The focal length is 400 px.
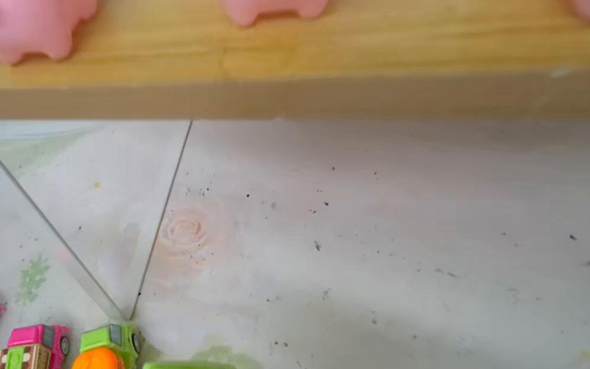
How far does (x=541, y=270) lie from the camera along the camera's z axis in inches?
9.89

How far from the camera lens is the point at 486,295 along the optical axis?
9.50 inches

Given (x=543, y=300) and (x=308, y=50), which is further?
(x=543, y=300)

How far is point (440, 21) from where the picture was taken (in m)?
0.10

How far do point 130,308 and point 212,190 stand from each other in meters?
0.10

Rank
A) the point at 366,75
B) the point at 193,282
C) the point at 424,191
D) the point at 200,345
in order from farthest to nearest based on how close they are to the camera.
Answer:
the point at 424,191, the point at 193,282, the point at 200,345, the point at 366,75

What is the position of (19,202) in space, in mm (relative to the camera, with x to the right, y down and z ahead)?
(-106, 6, 133)

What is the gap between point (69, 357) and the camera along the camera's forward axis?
206 mm

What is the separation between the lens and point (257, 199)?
0.909 feet

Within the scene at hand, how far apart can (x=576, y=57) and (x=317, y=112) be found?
4.5cm

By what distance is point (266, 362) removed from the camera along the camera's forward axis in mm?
213

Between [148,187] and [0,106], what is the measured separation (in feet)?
0.61

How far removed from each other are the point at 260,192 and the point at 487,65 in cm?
20.0

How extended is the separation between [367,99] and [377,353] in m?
0.16

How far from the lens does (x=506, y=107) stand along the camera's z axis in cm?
9.6

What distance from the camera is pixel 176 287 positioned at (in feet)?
0.78

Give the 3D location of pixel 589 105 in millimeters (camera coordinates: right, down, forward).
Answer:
(52, -13, 95)

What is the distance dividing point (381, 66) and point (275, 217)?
18.3 cm

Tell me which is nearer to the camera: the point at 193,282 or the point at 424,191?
the point at 193,282

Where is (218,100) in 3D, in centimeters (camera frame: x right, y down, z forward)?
(-1.9, -1.9, 9.8)

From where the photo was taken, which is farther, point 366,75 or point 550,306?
point 550,306

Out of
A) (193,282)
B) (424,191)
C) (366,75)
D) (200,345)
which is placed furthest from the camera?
(424,191)

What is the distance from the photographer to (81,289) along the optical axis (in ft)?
0.76
